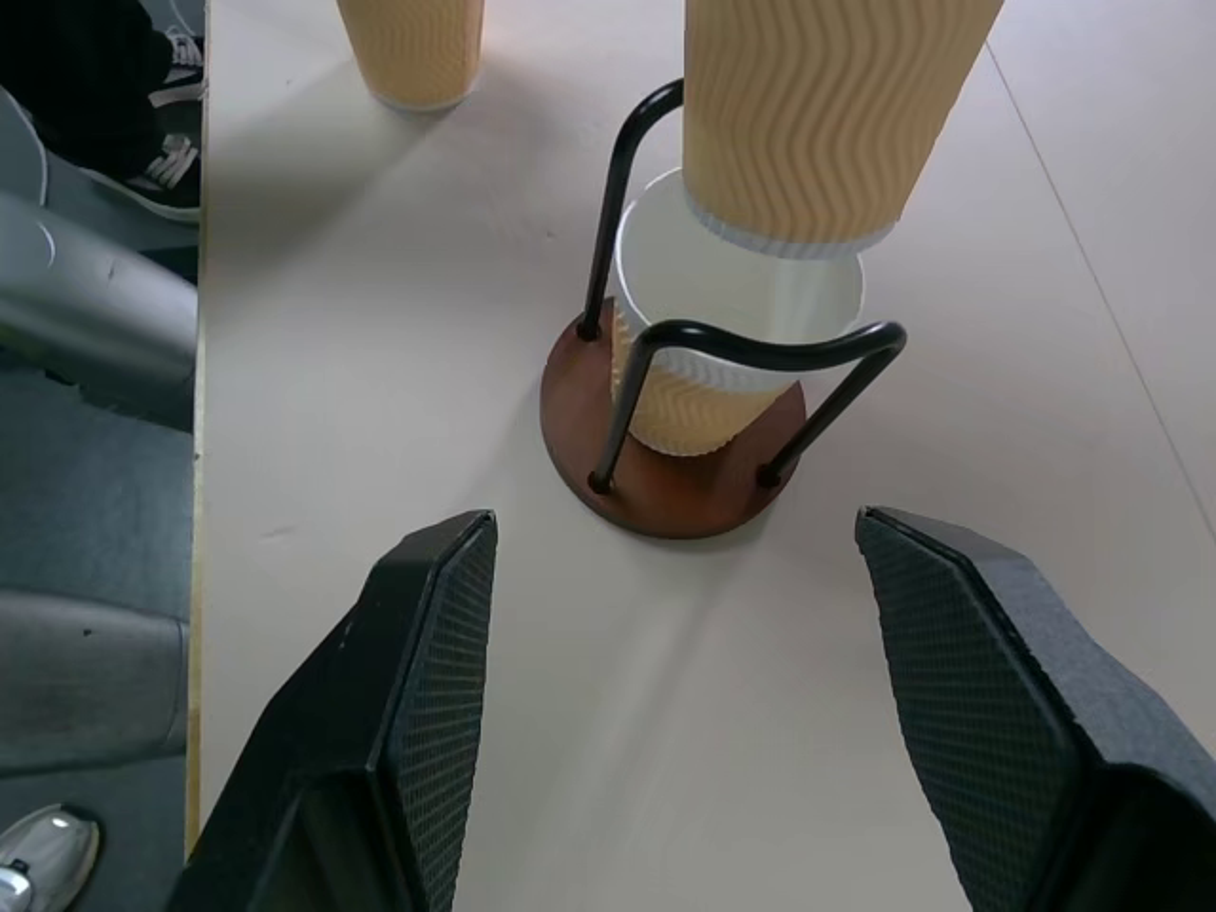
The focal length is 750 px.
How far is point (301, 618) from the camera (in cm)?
26.0
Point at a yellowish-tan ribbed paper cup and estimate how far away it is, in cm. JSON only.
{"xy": [415, 46], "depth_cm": 30.3}
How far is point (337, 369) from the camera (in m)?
0.292
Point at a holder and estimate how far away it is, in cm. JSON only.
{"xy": [656, 494], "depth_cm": 28.3}
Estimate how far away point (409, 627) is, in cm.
7.1
